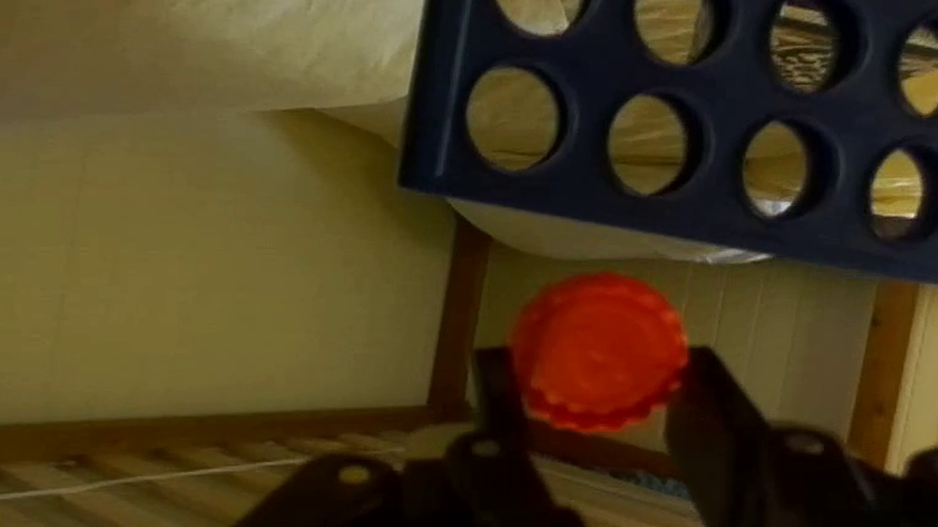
**need width of the orange-red disc
I need it in cm. Digits only.**
3.1

**the orange-red disc vs the grid, which is further away**
grid

**Distance of the grid at (732, 93) relative to the orange-red disc at (599, 346)? I need it in cm. Digits only.**
9.3

